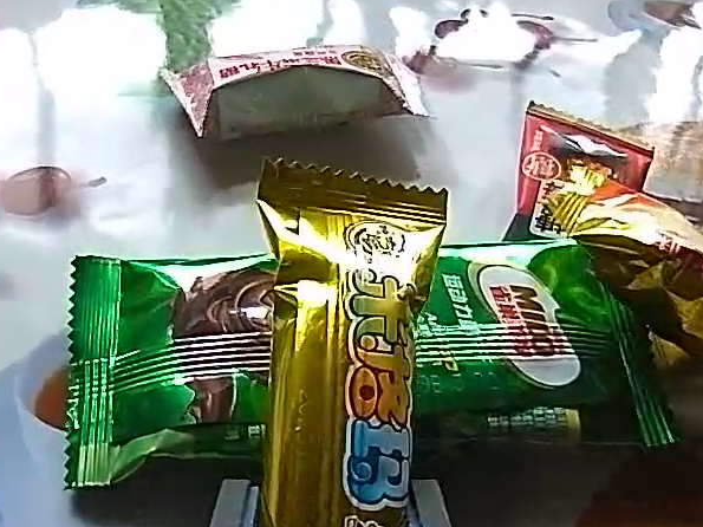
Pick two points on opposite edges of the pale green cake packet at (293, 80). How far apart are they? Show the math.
True size ~ 2.4 cm
Opposite edges: (289, 47), (301, 132)
Size in the image = sqrt((301 - 289)**2 + (132 - 47)**2) = 86 px
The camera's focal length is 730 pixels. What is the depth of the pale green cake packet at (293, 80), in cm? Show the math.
Depth = focal length * true size / size in the image = 730 * 2.4 / 86 = 20.4 cm
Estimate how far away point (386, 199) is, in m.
0.134
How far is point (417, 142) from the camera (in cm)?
20.2
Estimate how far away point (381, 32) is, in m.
0.235
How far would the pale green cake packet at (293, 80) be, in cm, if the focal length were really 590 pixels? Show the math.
Depth = focal length * true size / size in the image = 590 * 2.4 / 86 = 16.5 cm
